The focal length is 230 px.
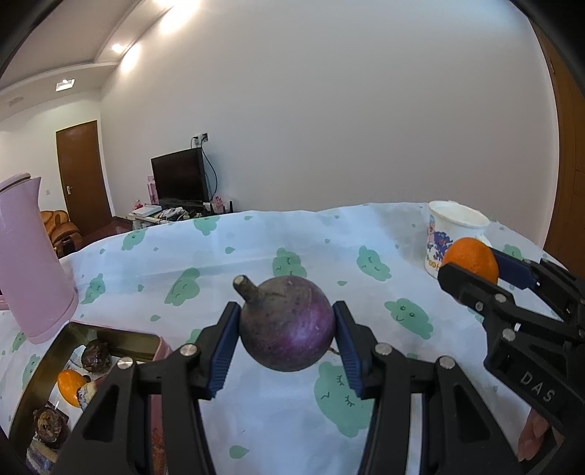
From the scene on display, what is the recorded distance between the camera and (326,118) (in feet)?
3.554

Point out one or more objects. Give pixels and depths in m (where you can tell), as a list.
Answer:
- open tin [121, 334]: 0.150 m
- tabletop [256, 256]: 0.313 m
- orange fruit [70, 386]
- stub stem [246, 288]: 0.092 m

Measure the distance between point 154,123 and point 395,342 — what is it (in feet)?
8.372

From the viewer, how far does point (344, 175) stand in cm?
118.3

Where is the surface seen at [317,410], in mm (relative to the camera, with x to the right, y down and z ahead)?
(23, 119, 134)

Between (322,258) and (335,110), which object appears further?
(335,110)

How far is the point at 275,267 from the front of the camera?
304 millimetres

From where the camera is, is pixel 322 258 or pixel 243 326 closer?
pixel 243 326

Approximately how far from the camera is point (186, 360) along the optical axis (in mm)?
68

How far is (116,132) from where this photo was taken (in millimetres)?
2208

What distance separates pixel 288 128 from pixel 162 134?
54.99 inches

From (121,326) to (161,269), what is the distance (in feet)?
0.354

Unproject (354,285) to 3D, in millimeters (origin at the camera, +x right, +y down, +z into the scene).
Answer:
(86, 45, 270)

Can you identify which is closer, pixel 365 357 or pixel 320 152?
pixel 365 357

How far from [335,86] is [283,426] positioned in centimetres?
135.4

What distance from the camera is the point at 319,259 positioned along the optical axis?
1.031 feet

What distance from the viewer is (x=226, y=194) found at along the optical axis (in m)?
1.651

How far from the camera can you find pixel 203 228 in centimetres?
32.1
